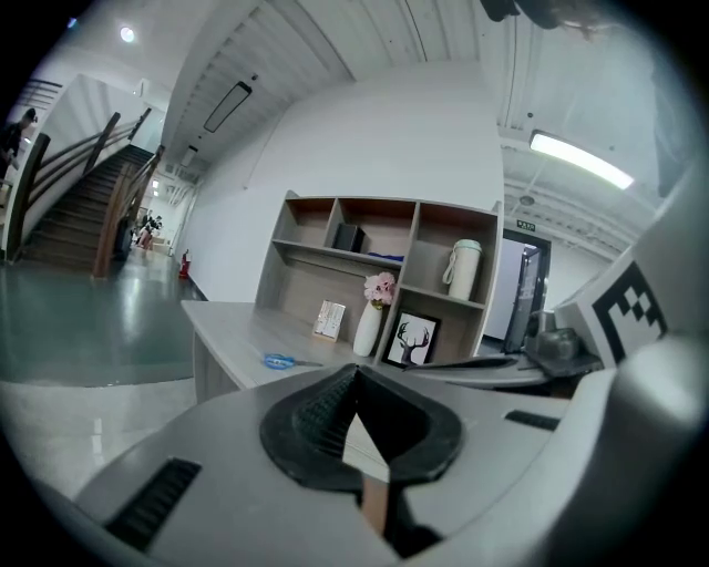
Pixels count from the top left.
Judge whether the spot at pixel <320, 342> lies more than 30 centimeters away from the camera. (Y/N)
Y.

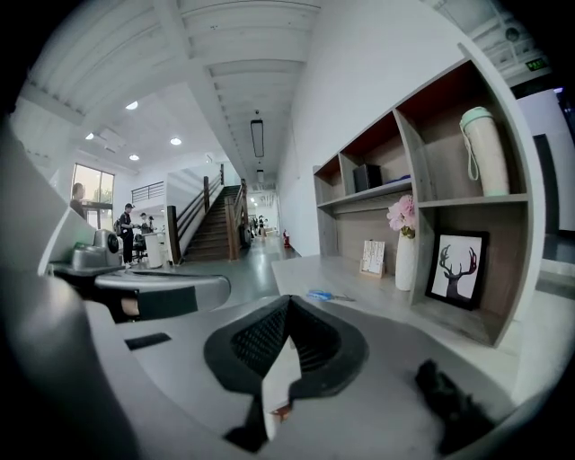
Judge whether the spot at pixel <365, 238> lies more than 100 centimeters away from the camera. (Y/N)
N.

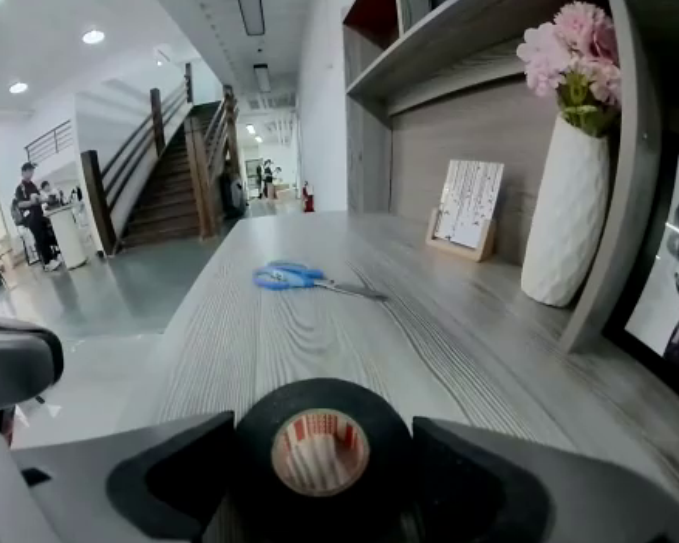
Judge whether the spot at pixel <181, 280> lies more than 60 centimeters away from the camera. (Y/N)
Y.

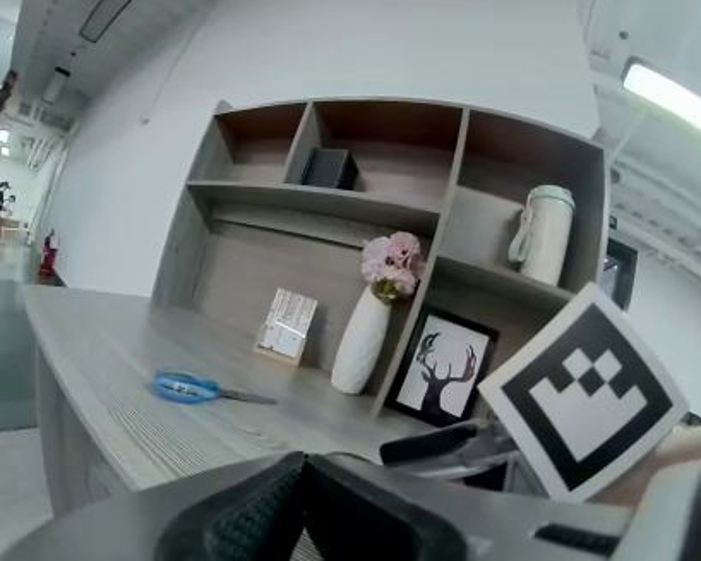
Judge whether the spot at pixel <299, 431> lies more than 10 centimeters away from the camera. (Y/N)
Y.

